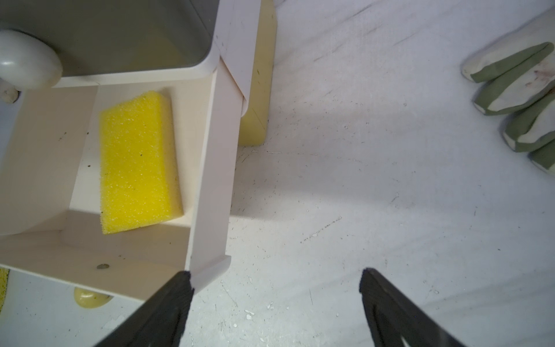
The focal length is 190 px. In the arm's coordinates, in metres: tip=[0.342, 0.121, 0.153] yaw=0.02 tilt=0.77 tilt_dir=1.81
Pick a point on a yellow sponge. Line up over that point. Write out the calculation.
Yellow sponge: at (139, 180)
Going straight down, the gripper lands at: (300, 250)
Error right in the picture: about -0.133 m
Error up in the picture: about 0.062 m
Picture right, in the arm's axes = (cos(yaw), sin(yaw)) = (cos(0.02), sin(0.02)) = (1.000, 0.020)
Picture up, in the arm's axes = (-sin(yaw), cos(yaw)) = (-0.020, 1.000)
Move = error right * picture right + error up * picture up = -0.133 * (1.000, 0.020) + 0.062 * (-0.020, 1.000) = (-0.134, 0.059) m
Target = tip + move = (0.342, 0.121) + (-0.134, 0.059) = (0.208, 0.180) m
Distance to move = sqrt((-0.134)^2 + 0.059^2) = 0.146 m
Already lined up (within 0.02 m)? 0.146 >= 0.02, so no
